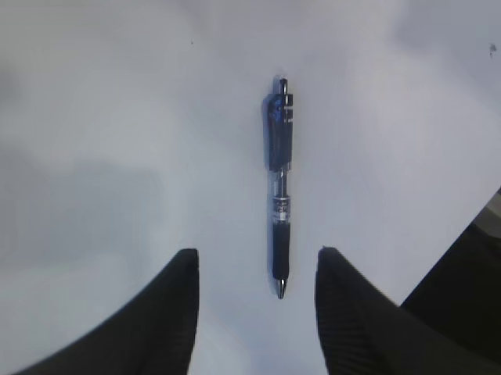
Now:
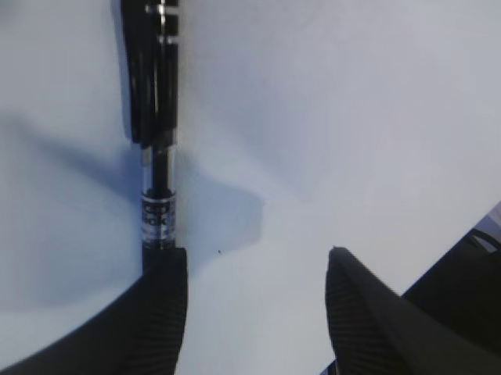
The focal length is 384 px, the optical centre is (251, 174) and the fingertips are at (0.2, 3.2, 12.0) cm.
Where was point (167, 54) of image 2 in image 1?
[287, 126]
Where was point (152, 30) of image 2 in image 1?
[281, 116]
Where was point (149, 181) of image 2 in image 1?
[277, 189]
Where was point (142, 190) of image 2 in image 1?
[274, 194]
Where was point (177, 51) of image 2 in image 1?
[292, 125]
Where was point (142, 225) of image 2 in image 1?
[274, 213]
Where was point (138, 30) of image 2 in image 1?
[274, 117]
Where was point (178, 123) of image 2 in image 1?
[291, 159]
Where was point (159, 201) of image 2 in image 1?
[283, 198]
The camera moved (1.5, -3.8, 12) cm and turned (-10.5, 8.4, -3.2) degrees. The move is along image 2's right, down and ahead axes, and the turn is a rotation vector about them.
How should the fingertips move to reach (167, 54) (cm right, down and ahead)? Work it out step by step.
Match in image 1: (287, 126)
Lens distortion: small
Corrected for the turn = (287, 126) rotated by (10.5, -8.4, 3.2) degrees = (236, 53)
Disparity in x = 236 − 167 = 69 px
Pixels from centre = 236 − 251 = -15 px
Depth = (focal length × move right − pixels from centre × move ahead) ÷ disparity = (384 × 1.5 − (-15) × 12) ÷ 69 = (576 − (-180)) ÷ 69 = 756 ÷ 69 = 11.0 cm
Right of the camera = (x − centre x) × depth ÷ focal length = (167 − 251) × 11.0 ÷ 384 = -2.4 cm
Down from the camera = (y − centre y) × depth ÷ focal length = (54 − 174) × 11.0 ÷ 384 = -3.4 cm
From the fingertips = (right, down, depth) − fingertips = (-2.4, -3.4, 11.0) − (0.2, 3.2, 12.0) = (-2.6, -6.6, -1.0) cm
Between the fingers? no
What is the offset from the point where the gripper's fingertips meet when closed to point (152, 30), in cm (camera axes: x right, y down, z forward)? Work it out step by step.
Match in image 1: (281, 116)
Lens distortion: small
Corrected for the turn = (281, 116) rotated by (10.5, -8.4, 3.2) degrees = (230, 41)
Disparity in x = 230 − 152 = 78 px
Pixels from centre = 230 − 251 = -21 px
Depth = (focal length × move right − pixels from centre × move ahead) ÷ disparity = (384 × 1.5 − (-21) × 12) ÷ 78 = (576 − (-252)) ÷ 78 = 828 ÷ 78 = 10.6 cm
Right of the camera = (x − centre x) × depth ÷ focal length = (152 − 251) × 10.6 ÷ 384 = -2.7 cm
Down from the camera = (y − centre y) × depth ÷ focal length = (30 − 174) × 10.6 ÷ 384 = -4.0 cm
From the fingertips = (right, down, depth) − fingertips = (-2.7, -4.0, 10.6) − (0.2, 3.2, 12.0) = (-2.9, -7.2, -1.4) cm
Between the fingers? no
